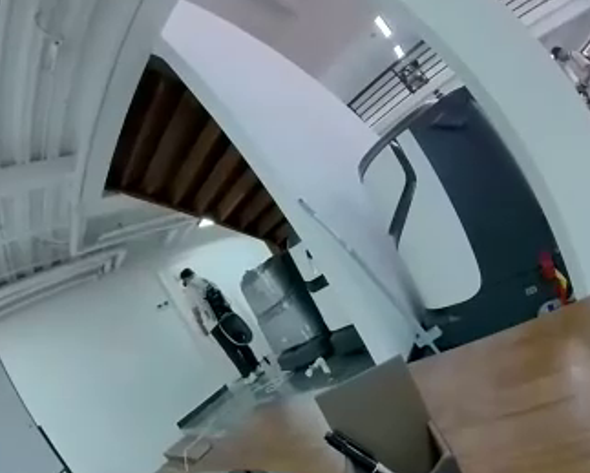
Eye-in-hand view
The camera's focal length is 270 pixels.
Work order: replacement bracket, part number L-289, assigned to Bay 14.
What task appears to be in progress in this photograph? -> No specific task is evident, as nothing is visibly being gripped or manipulated.
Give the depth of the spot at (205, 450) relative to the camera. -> Approximately 1.74 m.
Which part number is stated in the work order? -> The stated part number is L-289.
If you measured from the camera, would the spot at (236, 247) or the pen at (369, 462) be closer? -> The pen at (369, 462).
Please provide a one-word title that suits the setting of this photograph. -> Workspace
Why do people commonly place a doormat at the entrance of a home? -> A doormat allows people to wipe dirt and moisture from their shoes before they enter.
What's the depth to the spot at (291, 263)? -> Approximately 2.54 m.
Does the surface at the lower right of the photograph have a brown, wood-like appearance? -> Yes, it does.
